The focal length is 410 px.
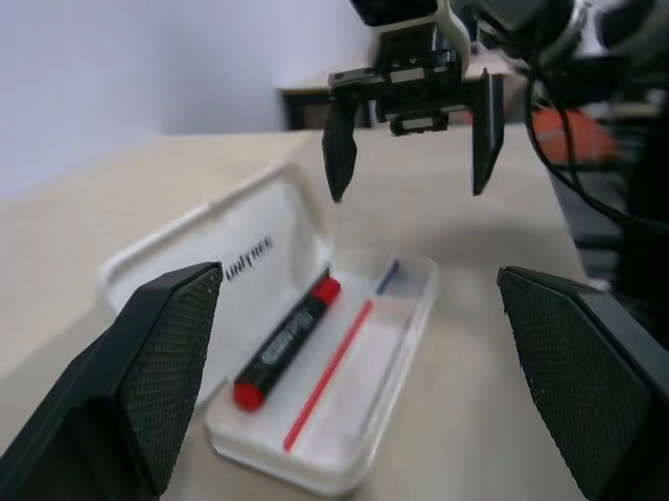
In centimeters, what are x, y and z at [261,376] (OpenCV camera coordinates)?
(-3.9, 6.7, 21.8)

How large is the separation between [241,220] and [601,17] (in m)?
0.312

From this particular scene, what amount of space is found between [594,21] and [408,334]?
0.910 ft

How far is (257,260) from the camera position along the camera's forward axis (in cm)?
26.7

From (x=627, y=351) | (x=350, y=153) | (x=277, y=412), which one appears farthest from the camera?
(x=350, y=153)

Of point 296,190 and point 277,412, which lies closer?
point 277,412

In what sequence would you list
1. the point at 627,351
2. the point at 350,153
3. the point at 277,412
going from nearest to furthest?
the point at 627,351, the point at 277,412, the point at 350,153

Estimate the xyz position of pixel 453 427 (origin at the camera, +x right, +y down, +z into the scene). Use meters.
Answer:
(0.058, 0.087, 0.199)

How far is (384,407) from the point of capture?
0.697 ft

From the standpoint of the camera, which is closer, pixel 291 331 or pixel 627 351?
pixel 627 351

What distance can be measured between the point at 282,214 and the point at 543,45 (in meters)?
0.220

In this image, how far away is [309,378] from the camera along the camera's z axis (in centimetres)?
23.4

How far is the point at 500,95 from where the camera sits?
235 millimetres

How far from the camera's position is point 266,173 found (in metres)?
0.276

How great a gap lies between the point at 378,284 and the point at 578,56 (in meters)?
0.232

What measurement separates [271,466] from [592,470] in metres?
0.159

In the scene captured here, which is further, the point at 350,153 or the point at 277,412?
the point at 350,153

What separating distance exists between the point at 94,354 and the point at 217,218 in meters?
0.187

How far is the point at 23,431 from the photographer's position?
0.054m

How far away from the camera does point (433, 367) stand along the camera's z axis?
23.6 centimetres

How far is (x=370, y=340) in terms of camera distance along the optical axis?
26.0 centimetres

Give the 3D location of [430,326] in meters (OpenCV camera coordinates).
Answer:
(0.063, 0.049, 0.270)

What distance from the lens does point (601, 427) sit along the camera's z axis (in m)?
0.065
